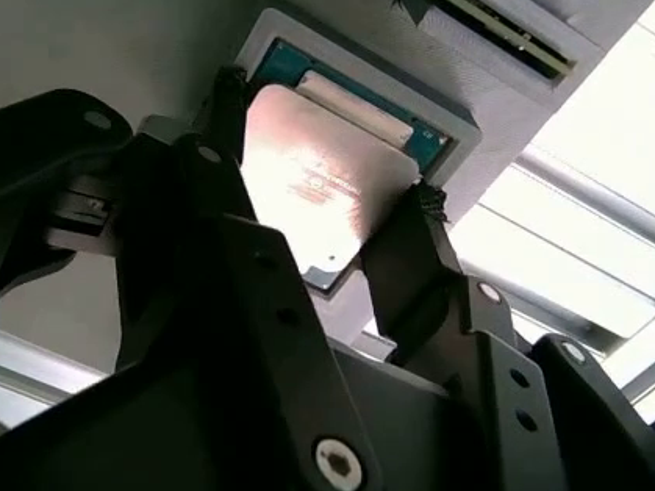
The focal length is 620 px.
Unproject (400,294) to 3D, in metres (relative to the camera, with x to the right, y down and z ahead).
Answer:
(0.016, 0.011, 0.140)

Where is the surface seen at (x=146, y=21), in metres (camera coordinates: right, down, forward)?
(-0.042, -0.052, 0.137)

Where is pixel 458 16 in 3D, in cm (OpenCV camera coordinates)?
(2.5, -4.4, 11.9)

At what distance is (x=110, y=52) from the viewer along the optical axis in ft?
0.463

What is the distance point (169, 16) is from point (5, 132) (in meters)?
0.062

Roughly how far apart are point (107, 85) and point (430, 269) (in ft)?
0.289

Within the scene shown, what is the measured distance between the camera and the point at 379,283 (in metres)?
0.149

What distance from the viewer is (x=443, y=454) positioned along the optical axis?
83mm

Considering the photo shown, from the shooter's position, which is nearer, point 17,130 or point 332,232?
point 17,130

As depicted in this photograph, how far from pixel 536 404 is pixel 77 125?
0.272 feet

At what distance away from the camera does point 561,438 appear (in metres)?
0.105

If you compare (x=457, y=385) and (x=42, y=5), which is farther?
(x=42, y=5)

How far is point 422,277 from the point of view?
135mm

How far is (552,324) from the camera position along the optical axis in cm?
20.8

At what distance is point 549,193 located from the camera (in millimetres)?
177

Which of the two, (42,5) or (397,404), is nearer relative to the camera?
(397,404)

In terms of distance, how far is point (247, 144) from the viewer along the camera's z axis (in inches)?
5.43

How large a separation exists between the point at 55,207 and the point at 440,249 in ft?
0.256

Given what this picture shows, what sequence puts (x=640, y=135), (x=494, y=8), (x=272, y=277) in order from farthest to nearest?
(x=640, y=135)
(x=494, y=8)
(x=272, y=277)

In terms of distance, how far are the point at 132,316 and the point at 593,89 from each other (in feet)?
0.411

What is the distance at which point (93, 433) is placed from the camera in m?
0.061

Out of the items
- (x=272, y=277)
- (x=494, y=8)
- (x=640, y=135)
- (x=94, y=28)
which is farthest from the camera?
(x=640, y=135)

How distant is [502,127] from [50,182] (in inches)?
4.29
